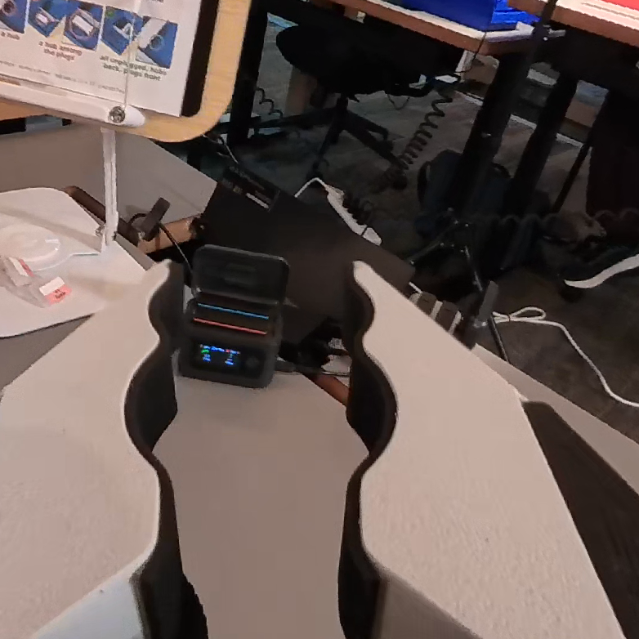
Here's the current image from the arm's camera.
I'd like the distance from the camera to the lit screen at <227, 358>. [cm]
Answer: 49.8
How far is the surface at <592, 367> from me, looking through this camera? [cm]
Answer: 200.0
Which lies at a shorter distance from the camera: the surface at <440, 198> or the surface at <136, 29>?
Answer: surface at <136, 29>
